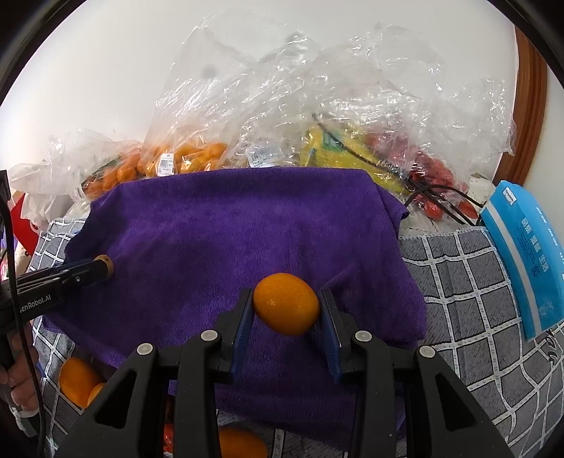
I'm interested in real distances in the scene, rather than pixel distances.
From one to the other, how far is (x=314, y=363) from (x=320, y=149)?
20.9cm

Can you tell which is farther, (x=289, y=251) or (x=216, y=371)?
(x=289, y=251)

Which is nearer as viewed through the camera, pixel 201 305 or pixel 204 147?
pixel 201 305

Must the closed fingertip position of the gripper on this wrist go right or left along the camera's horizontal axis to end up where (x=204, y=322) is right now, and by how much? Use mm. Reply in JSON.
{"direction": "left", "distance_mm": 60}

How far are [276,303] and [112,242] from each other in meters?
0.232

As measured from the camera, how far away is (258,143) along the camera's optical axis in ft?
0.788

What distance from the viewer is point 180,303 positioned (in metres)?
0.152

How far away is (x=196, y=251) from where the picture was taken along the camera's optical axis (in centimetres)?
18.8

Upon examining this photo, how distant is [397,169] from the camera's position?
20.6 centimetres

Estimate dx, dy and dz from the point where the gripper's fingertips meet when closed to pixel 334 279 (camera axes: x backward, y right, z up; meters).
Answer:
(-0.023, 0.033, 0.008)

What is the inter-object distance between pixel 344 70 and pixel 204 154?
0.208m

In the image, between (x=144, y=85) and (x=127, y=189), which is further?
(x=144, y=85)

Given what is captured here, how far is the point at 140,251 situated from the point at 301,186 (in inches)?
7.16

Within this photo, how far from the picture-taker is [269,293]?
10.4cm

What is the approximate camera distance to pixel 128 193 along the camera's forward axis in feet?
0.762

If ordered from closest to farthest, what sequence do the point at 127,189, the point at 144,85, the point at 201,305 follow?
the point at 201,305 → the point at 127,189 → the point at 144,85

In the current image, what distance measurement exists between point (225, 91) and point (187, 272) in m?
0.245

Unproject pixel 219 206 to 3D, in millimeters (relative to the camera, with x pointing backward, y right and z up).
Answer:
(-227, -73, 37)

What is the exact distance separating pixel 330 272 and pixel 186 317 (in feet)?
0.373

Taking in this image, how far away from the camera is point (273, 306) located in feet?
0.329

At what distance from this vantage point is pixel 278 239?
7.54 inches

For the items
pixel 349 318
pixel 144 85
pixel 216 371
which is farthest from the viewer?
pixel 144 85

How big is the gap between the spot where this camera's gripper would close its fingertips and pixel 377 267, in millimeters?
64

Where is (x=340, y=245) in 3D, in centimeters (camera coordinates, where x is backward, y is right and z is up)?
(-17.8, 4.5, -0.4)

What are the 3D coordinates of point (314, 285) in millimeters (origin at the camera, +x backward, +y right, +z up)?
(-155, 20, -33)

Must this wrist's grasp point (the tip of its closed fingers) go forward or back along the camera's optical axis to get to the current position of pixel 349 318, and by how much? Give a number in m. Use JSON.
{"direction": "back", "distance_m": 0.040}

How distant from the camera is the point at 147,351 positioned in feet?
0.197
